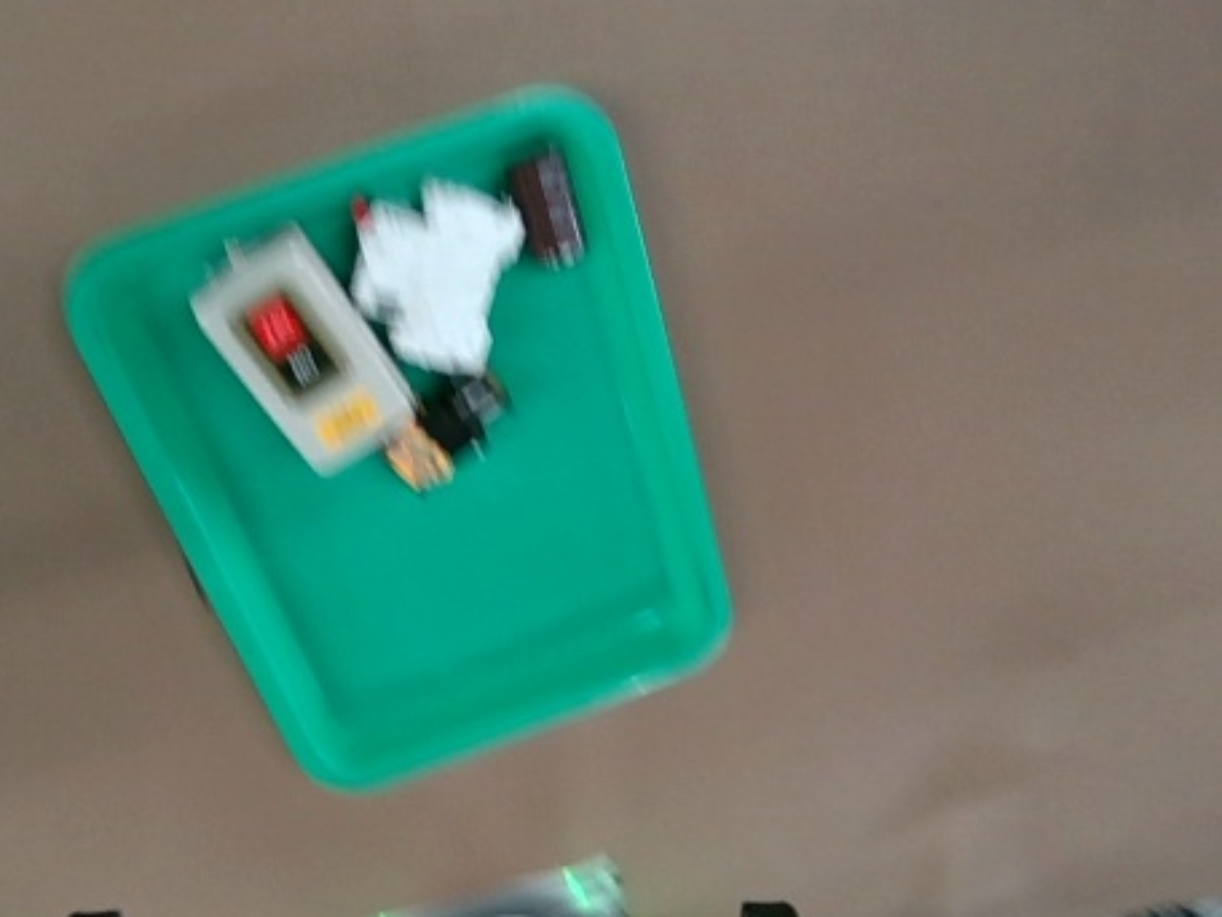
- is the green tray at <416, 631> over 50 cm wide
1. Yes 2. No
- 2
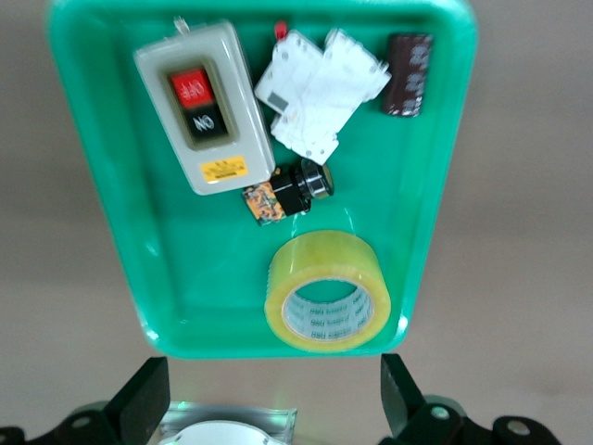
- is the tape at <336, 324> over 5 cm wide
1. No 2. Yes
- 2
